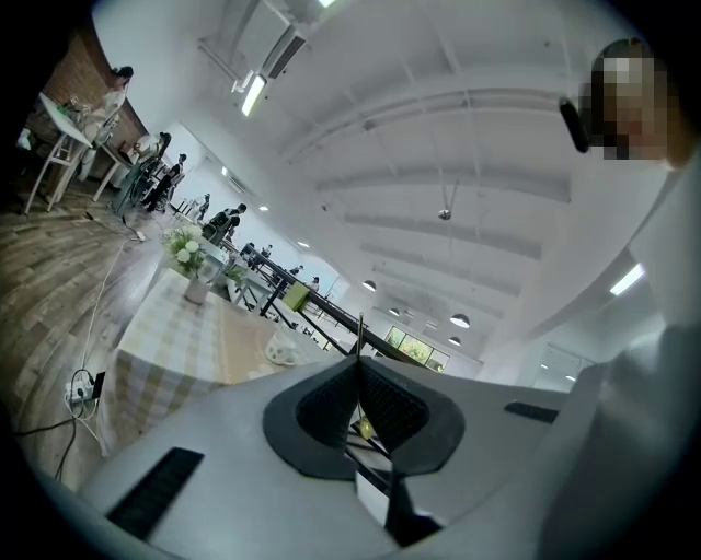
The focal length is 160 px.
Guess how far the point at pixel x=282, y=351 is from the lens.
0.55 m
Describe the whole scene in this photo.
This is a tilted, wide-angle view of a large, bright room with white walls, a white ceiling and a wood-look floor. A table with a checked cloth and a vase of pale flowers stands near the gripper, and several people are at work stations further back. A person with a blurred-out face is at the upper right.
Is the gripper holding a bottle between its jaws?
No, it isn't.
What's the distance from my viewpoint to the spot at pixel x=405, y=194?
2.70 m
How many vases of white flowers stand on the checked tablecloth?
One
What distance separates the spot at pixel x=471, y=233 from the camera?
2.49 m
